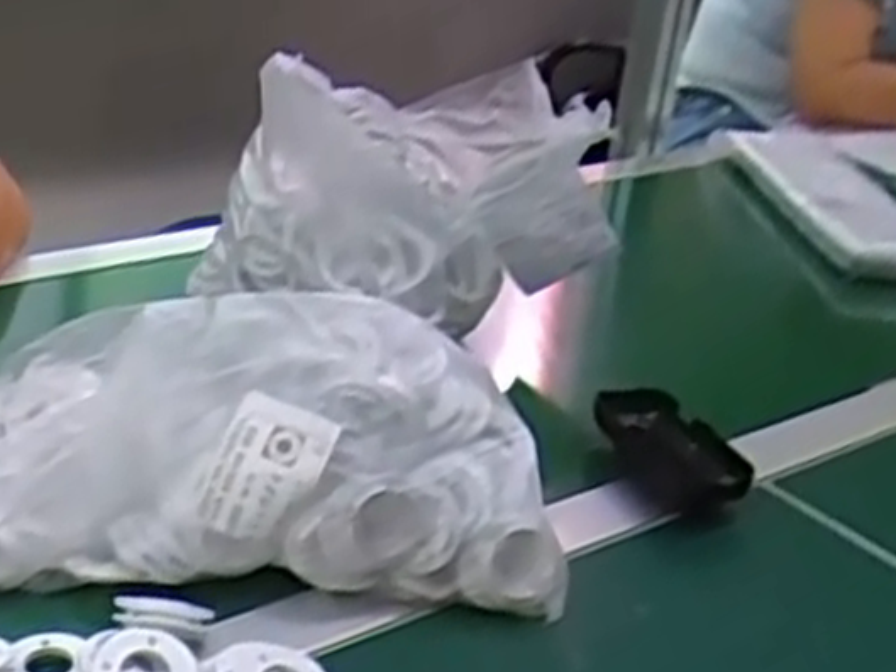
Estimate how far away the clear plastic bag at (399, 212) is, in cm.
84.4
